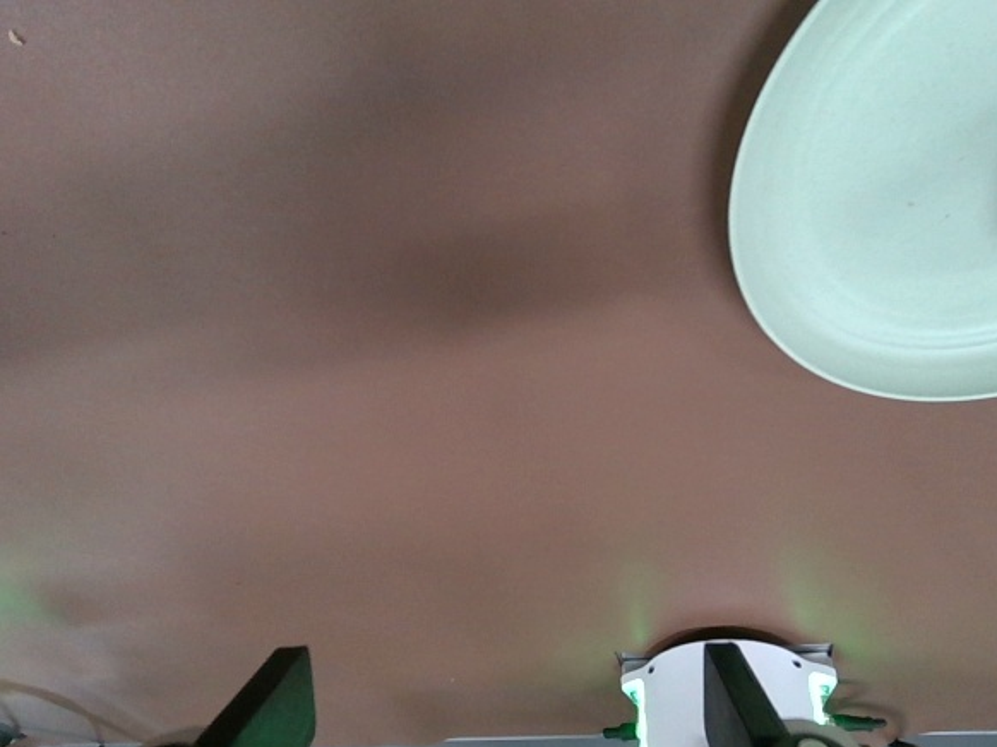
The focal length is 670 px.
Lining up the fingers on the green plate at (910, 208) means moving them 16.3 cm right and 13.2 cm up.
In camera coordinates, the green plate at (910, 208) has a depth of 27.7 cm.
